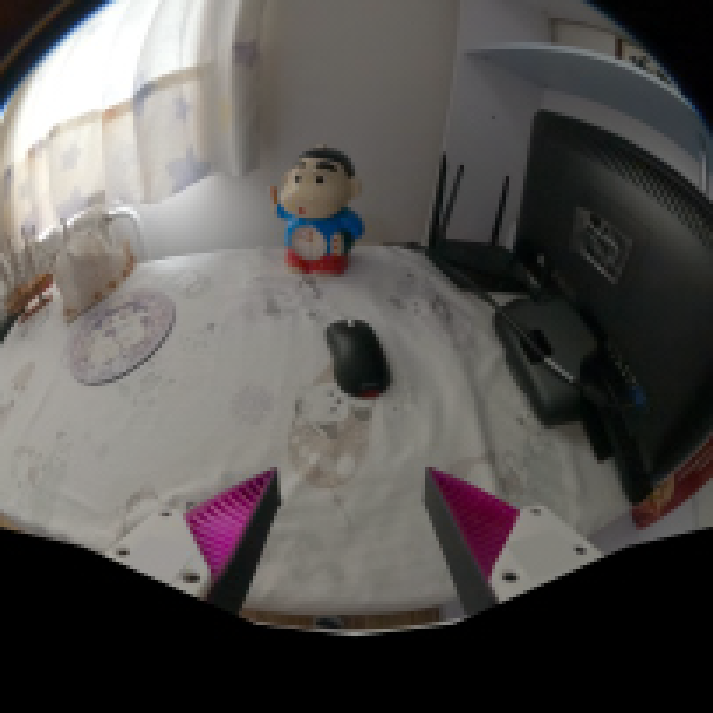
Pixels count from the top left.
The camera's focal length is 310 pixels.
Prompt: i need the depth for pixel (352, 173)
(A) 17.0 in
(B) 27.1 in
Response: A

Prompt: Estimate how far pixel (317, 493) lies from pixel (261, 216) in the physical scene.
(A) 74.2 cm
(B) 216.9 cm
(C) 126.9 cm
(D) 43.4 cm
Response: A

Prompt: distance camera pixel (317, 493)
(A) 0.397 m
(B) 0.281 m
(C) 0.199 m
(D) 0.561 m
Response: B

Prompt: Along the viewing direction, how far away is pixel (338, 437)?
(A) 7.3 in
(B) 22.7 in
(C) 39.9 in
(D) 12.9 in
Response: D

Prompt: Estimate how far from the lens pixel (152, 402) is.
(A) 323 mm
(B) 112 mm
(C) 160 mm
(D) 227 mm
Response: A

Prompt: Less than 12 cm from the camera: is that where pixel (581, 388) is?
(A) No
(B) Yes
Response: A

